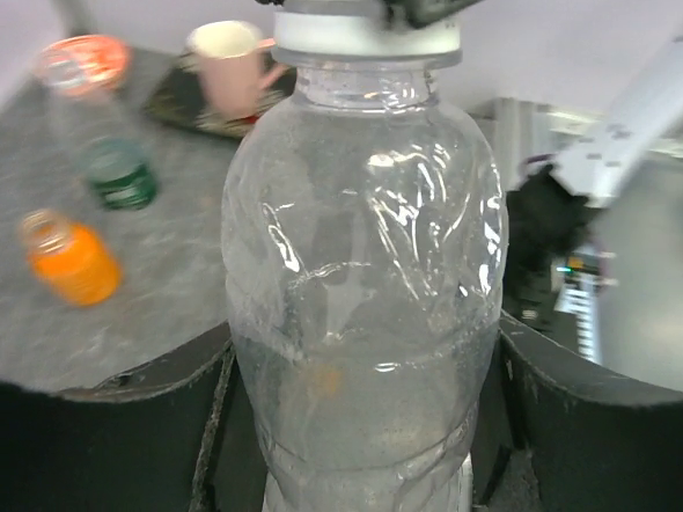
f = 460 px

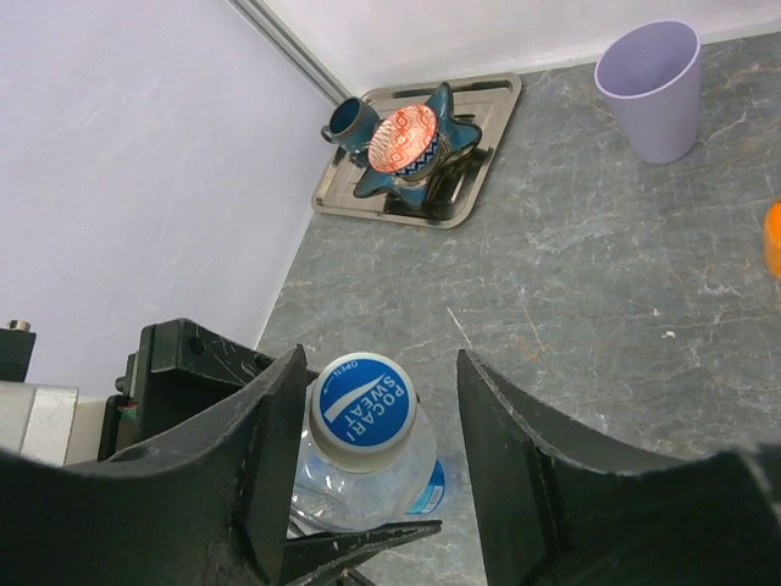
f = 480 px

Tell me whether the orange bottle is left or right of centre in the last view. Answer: Right.
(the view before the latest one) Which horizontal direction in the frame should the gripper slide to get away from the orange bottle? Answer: Right.
